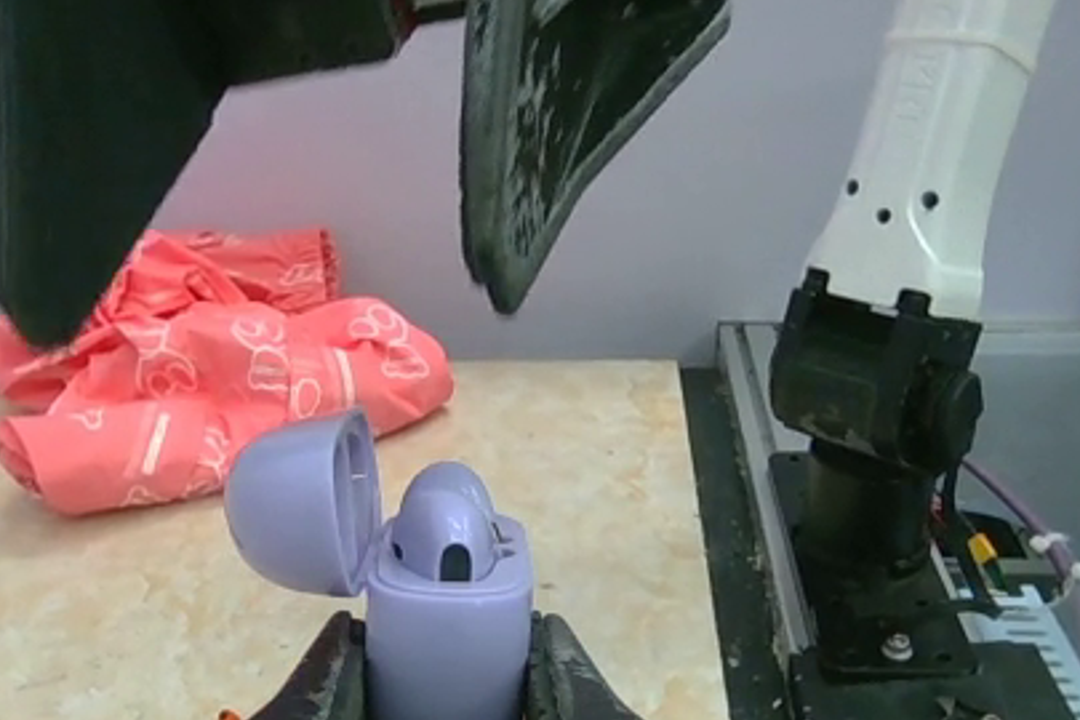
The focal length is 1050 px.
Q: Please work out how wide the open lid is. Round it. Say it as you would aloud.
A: Two centimetres.
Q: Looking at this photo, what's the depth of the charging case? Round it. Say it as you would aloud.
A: Twelve centimetres.
